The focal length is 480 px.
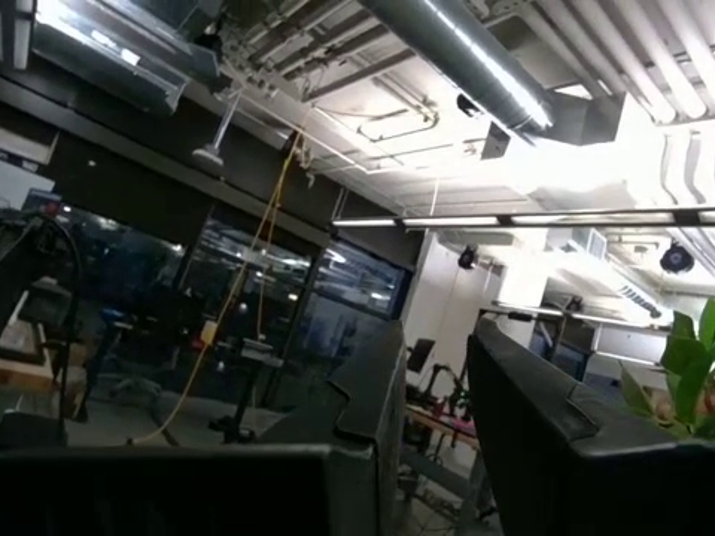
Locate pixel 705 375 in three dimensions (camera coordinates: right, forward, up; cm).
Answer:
(13.4, 17.4, -4.2)

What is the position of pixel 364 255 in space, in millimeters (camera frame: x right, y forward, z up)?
(89, 5451, 141)

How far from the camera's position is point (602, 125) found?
254.9cm

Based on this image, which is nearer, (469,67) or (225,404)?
(469,67)

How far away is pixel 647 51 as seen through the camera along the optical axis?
2196 millimetres

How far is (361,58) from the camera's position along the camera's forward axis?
134.42 inches

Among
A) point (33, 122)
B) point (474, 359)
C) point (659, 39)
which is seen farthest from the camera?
point (33, 122)

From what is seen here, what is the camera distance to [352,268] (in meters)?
5.380

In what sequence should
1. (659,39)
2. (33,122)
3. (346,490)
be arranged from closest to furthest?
1. (346,490)
2. (659,39)
3. (33,122)

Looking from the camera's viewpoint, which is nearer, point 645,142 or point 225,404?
point 645,142

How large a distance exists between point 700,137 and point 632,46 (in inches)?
30.88

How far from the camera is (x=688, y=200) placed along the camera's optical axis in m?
2.652

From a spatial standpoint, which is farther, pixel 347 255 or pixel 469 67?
pixel 347 255

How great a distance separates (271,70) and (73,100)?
1.850 m

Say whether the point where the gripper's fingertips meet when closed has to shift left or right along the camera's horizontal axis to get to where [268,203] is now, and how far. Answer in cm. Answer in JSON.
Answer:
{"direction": "left", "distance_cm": 91.3}

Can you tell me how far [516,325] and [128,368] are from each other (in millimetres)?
3794

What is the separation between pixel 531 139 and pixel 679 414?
290.2cm

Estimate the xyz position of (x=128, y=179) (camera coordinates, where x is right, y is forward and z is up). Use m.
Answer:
(-2.046, 4.550, 0.799)

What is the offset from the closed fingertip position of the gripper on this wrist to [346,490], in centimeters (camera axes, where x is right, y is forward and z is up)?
(-2.1, -6.4, -0.2)

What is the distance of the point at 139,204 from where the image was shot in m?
4.570

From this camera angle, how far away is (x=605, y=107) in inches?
101.18

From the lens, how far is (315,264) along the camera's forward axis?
5226 mm

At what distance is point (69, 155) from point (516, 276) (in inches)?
174.50

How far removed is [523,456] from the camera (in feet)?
0.233

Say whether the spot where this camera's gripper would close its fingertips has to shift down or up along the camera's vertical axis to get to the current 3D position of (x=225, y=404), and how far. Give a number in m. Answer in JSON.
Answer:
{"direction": "down", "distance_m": 1.263}

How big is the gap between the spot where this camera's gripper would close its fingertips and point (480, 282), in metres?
5.525

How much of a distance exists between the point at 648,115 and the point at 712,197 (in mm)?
586
